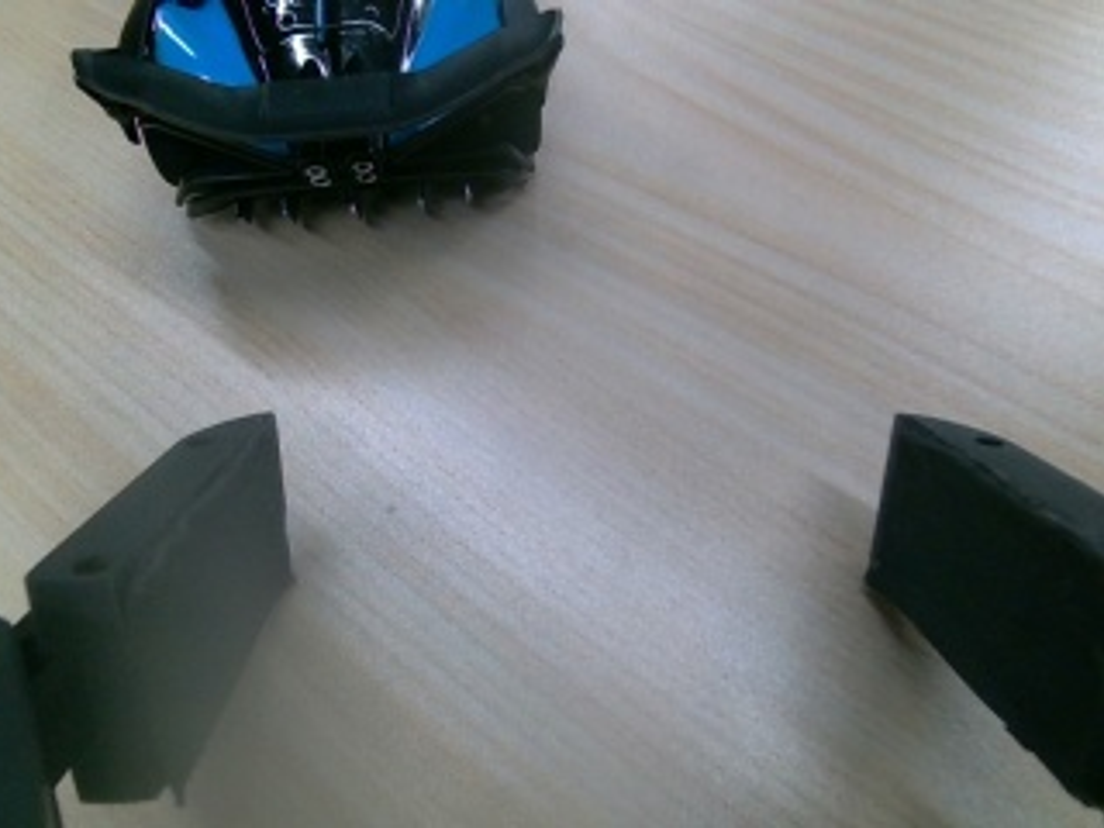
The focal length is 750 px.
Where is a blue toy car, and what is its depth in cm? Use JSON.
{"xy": [291, 101], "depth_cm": 11.1}
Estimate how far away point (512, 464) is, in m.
0.111
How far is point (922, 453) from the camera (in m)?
0.080
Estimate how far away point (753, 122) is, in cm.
14.4
